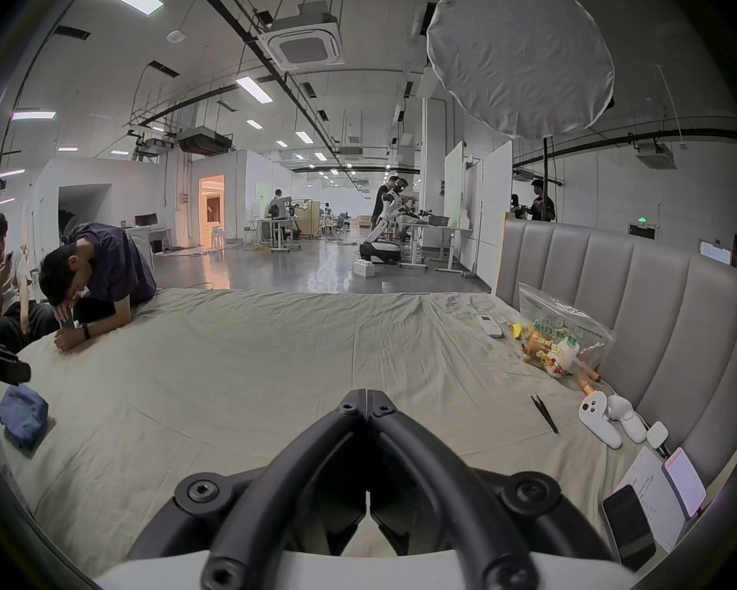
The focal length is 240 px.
The image puts point (282, 432) at a depth of 0.33 m.
The straight-line distance between point (293, 246) and point (282, 432) is 5.95 m.
The depth of point (197, 251) is 5.37 m.
